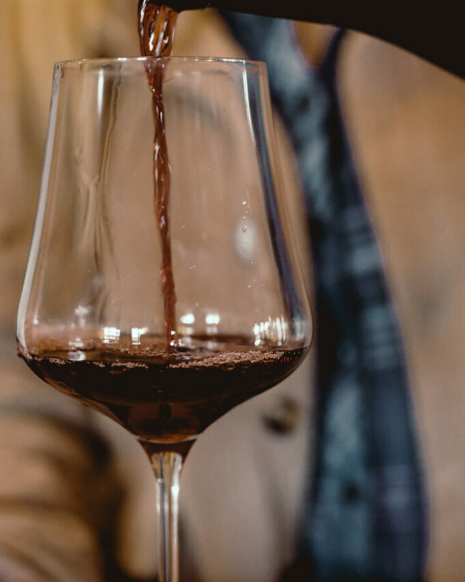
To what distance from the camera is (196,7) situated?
54 centimetres

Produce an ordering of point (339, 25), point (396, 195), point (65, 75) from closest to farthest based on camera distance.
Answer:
point (65, 75) < point (339, 25) < point (396, 195)

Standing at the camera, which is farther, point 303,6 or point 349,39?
point 349,39

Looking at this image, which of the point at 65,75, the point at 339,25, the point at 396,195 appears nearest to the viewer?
the point at 65,75

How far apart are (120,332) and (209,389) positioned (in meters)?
0.05

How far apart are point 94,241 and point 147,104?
0.21 ft

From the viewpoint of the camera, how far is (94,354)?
0.53 meters

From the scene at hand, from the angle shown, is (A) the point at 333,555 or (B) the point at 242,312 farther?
(A) the point at 333,555

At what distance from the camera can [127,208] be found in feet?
1.71

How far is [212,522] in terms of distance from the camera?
101 centimetres

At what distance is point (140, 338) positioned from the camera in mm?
541

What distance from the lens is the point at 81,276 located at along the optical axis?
53 centimetres

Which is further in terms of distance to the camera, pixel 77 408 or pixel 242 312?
pixel 77 408

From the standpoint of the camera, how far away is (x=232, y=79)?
513mm

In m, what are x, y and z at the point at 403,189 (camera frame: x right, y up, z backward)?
(0.14, 0.08, -0.97)

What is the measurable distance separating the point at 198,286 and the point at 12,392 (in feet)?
1.74

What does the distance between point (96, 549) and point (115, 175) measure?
1.64 ft

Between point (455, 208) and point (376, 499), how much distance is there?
0.25 m

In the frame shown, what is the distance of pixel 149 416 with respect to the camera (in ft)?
1.72

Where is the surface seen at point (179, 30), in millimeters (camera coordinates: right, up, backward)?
(-45, 225, -1045)

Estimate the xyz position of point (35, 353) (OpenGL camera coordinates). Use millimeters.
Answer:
(-87, -27, -536)

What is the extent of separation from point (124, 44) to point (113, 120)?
570mm

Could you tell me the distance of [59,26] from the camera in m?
1.06
